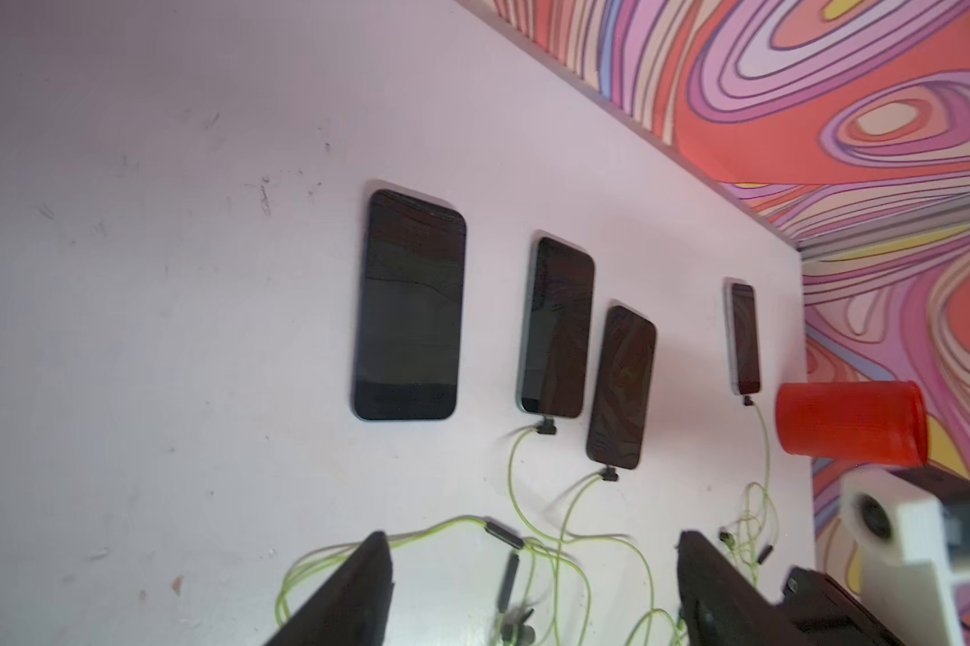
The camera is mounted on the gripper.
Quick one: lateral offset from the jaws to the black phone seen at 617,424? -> Roughly 8.3 centimetres to the right for the black phone seen at 617,424.
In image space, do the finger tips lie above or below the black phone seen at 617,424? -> In the camera image, the finger tips are below the black phone seen at 617,424.
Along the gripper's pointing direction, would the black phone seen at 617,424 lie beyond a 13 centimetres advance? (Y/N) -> Y.
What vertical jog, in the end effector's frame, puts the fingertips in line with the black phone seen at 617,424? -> In the end effector's frame, the vertical correction needed to align with the black phone seen at 617,424 is 15.4 centimetres down.
